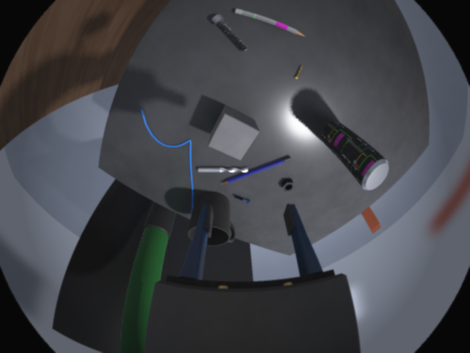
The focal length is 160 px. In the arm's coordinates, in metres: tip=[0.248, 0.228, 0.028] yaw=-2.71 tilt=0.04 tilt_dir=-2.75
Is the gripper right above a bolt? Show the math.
Bolt: pixel (298, 72)
Where the gripper would land: (241, 146)
Offset right in the picture ≈ 0.088 m
Offset up in the picture ≈ 0.105 m
Picture right, in the arm's axes = (cos(yaw), sin(yaw)) = (cos(-2.71), sin(-2.71)) = (-0.908, -0.418)
Picture up, in the arm's axes = (-sin(yaw), cos(yaw)) = (0.418, -0.908)
Move = offset right * picture right + offset up * picture up = 0.088 * (-0.908, -0.418) + 0.105 * (0.418, -0.908) = (-0.036, -0.132) m
New position = tip + move = (0.248, 0.228) + (-0.036, -0.132) = (0.212, 0.096) m
Length of the move = sqrt((-0.036)^2 + (-0.132)^2) = 0.137 m
Lined up (within 0.02 m)? 0.137 >= 0.02, so no
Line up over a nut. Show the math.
Nut: pixel (289, 186)
Where the gripper would land: (241, 146)
Offset right in the picture ≈ 0.110 m
Offset up in the picture ≈ -0.121 m
Picture right, in the arm's axes = (cos(yaw), sin(yaw)) = (cos(-2.71), sin(-2.71)) = (-0.908, -0.418)
Picture up, in the arm's axes = (-sin(yaw), cos(yaw)) = (0.418, -0.908)
Move = offset right * picture right + offset up * picture up = 0.110 * (-0.908, -0.418) + (-0.121) * (0.418, -0.908) = (-0.150, 0.064) m
New position = tip + move = (0.248, 0.228) + (-0.150, 0.064) = (0.098, 0.292) m
Length of the move = sqrt((-0.150)^2 + 0.064^2) = 0.163 m
Lined up before the move (within 0.02 m)? 0.163 >= 0.02, so no
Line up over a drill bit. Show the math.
Drill bit: pixel (220, 169)
Where the gripper would land: (241, 146)
Offset right in the picture ≈ -0.034 m
Offset up in the picture ≈ -0.071 m
Picture right, in the arm's axes = (cos(yaw), sin(yaw)) = (cos(-2.71), sin(-2.71)) = (-0.908, -0.418)
Picture up, in the arm's axes = (-sin(yaw), cos(yaw)) = (0.418, -0.908)
Move = offset right * picture right + offset up * picture up = -0.034 * (-0.908, -0.418) + (-0.071) * (0.418, -0.908) = (0.001, 0.079) m
New position = tip + move = (0.248, 0.228) + (0.001, 0.079) = (0.249, 0.307) m
Length of the move = sqrt(0.001^2 + 0.079^2) = 0.079 m
Lined up before the move (within 0.02 m)? 0.079 >= 0.02, so no
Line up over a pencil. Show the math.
Pencil: pixel (258, 170)
Where the gripper would land: (241, 146)
Offset right in the picture ≈ 0.035 m
Offset up in the picture ≈ -0.074 m
Picture right, in the arm's axes = (cos(yaw), sin(yaw)) = (cos(-2.71), sin(-2.71)) = (-0.908, -0.418)
Picture up, in the arm's axes = (-sin(yaw), cos(yaw)) = (0.418, -0.908)
Move = offset right * picture right + offset up * picture up = 0.035 * (-0.908, -0.418) + (-0.074) * (0.418, -0.908) = (-0.063, 0.053) m
New position = tip + move = (0.248, 0.228) + (-0.063, 0.053) = (0.185, 0.281) m
Length of the move = sqrt((-0.063)^2 + 0.053^2) = 0.082 m
Lined up before the move (within 0.02 m)? 0.082 >= 0.02, so no
